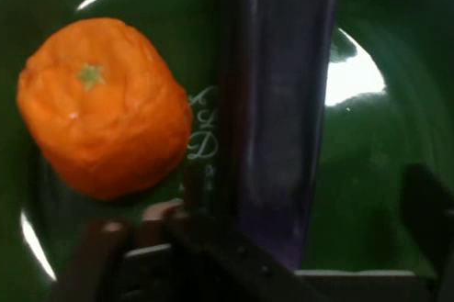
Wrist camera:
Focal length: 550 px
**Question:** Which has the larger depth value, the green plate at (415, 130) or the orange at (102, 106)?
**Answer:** green plate

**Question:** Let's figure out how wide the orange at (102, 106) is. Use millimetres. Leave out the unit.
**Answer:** 52

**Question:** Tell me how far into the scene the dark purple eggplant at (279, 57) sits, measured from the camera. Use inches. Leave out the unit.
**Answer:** 7.3

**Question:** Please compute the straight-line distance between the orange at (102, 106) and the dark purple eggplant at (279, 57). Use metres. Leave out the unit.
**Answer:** 0.061

